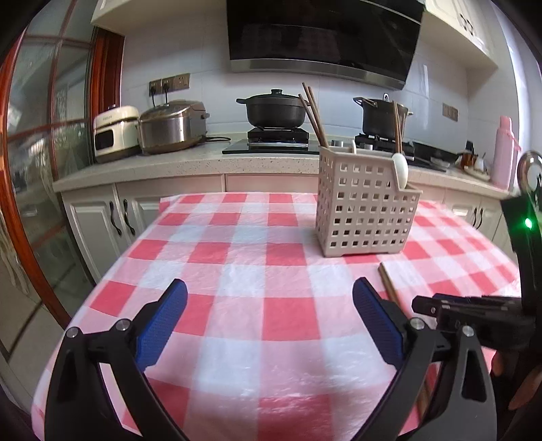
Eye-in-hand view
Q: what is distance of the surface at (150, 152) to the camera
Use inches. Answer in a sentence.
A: The surface at (150, 152) sits 27.0 in from the camera.
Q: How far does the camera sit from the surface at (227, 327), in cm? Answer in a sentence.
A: Seen from the camera, the surface at (227, 327) lies at a depth of 18.7 cm.
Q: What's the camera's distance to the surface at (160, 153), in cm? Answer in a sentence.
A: The depth of the surface at (160, 153) is 69.6 cm.
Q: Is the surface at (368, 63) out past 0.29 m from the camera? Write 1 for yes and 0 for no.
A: 1
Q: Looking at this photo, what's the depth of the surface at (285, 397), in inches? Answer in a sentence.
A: The z-distance from the camera to the surface at (285, 397) is 4.8 in.
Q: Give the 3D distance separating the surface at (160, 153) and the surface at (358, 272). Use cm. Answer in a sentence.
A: As the crow flies, the surface at (160, 153) to the surface at (358, 272) is 77.2 cm.
